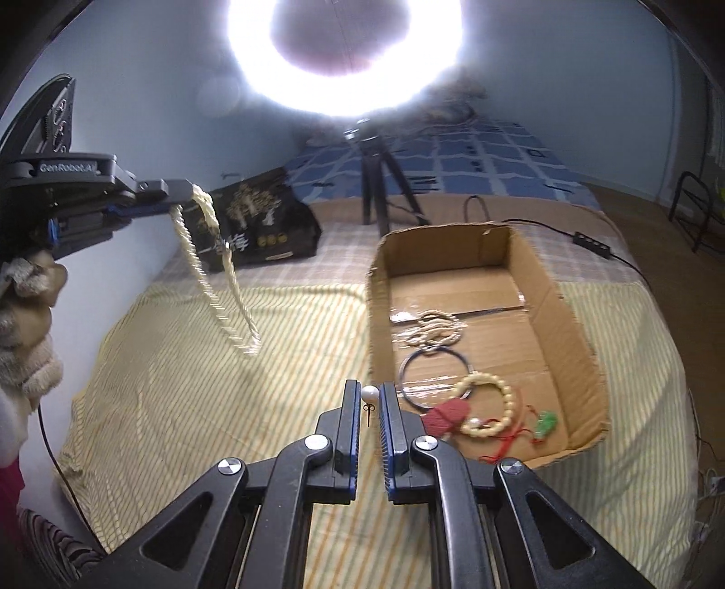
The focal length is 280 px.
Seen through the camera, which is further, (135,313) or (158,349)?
(135,313)

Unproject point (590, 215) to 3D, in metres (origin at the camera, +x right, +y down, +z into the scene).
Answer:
(0.444, -0.195, 0.391)

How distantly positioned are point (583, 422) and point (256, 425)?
0.993ft

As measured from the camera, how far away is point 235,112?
0.662 meters

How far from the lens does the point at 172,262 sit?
54.8cm

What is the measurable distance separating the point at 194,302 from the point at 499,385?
457 mm

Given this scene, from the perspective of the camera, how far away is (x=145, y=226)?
18.89 inches

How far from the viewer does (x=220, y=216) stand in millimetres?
394

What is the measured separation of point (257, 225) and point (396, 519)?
42.2 centimetres

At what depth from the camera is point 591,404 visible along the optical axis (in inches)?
6.13

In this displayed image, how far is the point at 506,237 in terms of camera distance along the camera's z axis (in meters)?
0.299

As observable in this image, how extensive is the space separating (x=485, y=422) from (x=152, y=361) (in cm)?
45.7

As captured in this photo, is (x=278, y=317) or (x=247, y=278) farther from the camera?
(x=247, y=278)

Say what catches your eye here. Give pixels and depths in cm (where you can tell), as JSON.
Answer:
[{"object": "black printed bag", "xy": [266, 226], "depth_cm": 39.7}, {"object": "pearl strand", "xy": [432, 331]}, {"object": "necklace", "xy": [213, 276]}, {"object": "cream bead bracelet", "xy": [501, 398]}, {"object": "pearl earring", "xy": [369, 395]}, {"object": "green charm", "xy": [546, 421], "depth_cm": 18.9}]

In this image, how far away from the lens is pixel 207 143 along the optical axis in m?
0.600

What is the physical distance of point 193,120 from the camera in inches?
20.65

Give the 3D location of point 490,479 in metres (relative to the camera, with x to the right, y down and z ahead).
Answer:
(0.034, 0.045, 0.061)

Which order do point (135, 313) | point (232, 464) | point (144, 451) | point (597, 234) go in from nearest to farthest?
1. point (232, 464)
2. point (144, 451)
3. point (597, 234)
4. point (135, 313)
